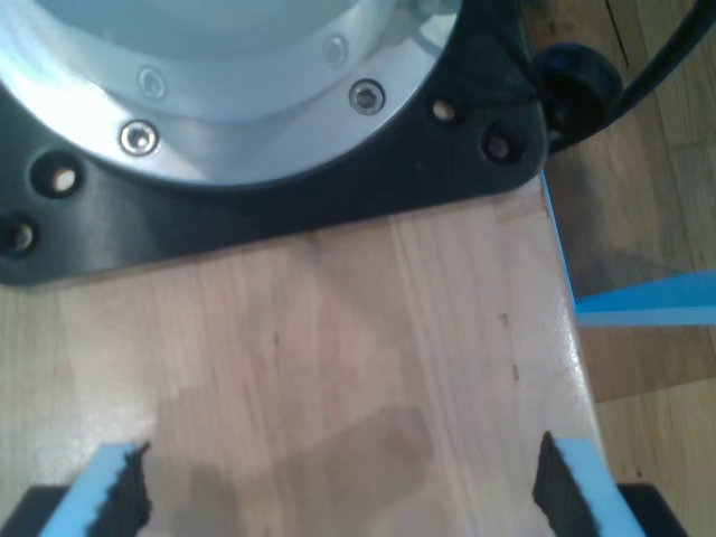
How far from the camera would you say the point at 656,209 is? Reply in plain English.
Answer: That's 110.7 cm.
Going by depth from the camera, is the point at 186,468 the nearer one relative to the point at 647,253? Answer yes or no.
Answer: yes
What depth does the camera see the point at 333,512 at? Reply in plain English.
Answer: I'd say 17.1 cm.
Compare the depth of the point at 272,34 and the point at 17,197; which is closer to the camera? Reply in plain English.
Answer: The point at 272,34 sits closer.
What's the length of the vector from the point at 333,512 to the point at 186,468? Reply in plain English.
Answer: 3.8 cm
